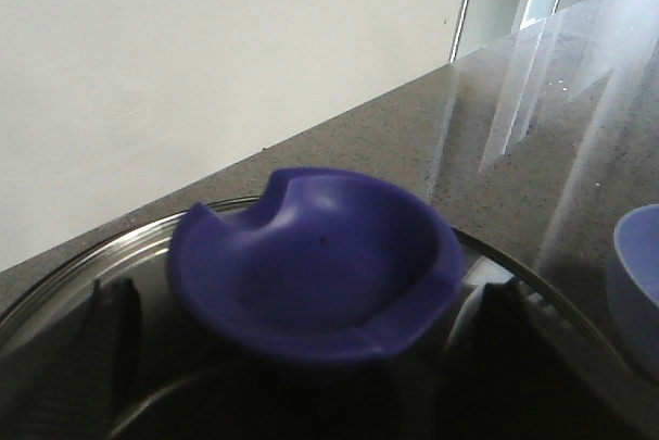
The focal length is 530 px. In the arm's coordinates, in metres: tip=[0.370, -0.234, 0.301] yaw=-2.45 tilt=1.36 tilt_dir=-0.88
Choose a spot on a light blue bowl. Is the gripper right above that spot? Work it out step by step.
Light blue bowl: pixel (626, 297)
Going straight down, the gripper lands at: (310, 319)
Gap right in the picture ≈ 0.183 m
Gap up in the picture ≈ 0.137 m
Picture right, in the arm's axes = (cos(yaw), sin(yaw)) = (cos(-2.45), sin(-2.45)) = (-0.770, -0.638)
Picture up, in the arm's axes = (-sin(yaw), cos(yaw)) = (0.638, -0.770)
Move = gap right * picture right + gap up * picture up = 0.183 * (-0.770, -0.638) + 0.137 * (0.638, -0.770) = (-0.054, -0.222) m
New position = tip + move = (0.370, -0.234) + (-0.054, -0.222) = (0.316, -0.456) m
Length of the move = sqrt((-0.054)^2 + (-0.222)^2) = 0.228 m
Lined up (within 0.02 m)? 0.228 >= 0.02, so no
